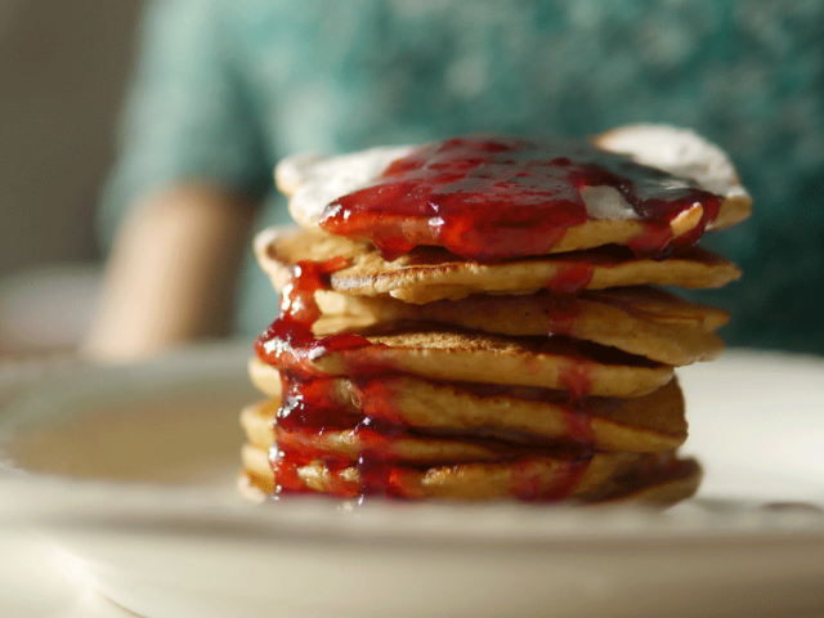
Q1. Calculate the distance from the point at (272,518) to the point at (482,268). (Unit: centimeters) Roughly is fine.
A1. 7 cm

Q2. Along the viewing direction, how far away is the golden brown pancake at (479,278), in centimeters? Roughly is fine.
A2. 24 cm

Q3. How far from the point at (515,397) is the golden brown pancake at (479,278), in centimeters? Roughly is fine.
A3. 3 cm

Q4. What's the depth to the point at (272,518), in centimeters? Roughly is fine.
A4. 19 cm

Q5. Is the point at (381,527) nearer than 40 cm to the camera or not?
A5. yes

